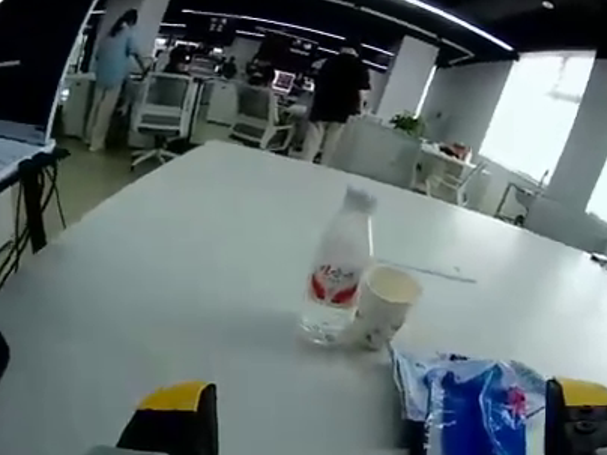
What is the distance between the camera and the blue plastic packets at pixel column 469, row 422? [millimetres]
201 millimetres
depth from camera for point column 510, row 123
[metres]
3.439 metres
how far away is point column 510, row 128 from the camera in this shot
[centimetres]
343.9 centimetres
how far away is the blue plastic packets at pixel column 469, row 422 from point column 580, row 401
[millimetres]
188 millimetres
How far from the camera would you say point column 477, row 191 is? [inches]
124.4 inches
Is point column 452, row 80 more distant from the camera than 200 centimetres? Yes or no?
yes
